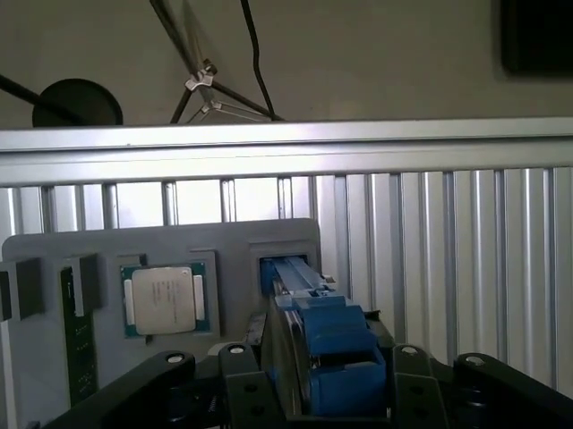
1. So which is further, the square silver chip at pixel (166,298) or the disk at pixel (336,358)?
The square silver chip.
2. How far apart are the disk at pixel (336,358) and the surface at (150,209) in real space, point to point? Use inches. Roughly is fine. Spell it out.
Seven inches.
3. Find the distance between the surface at (183,401) and the camera. Use inches. Roughly is fine. Spell it out.
Four inches.
4. What's the distance from my viewpoint to the green memory stick at pixel (76,343)? Use inches. Roughly is fine. Spell it out.
Eight inches.
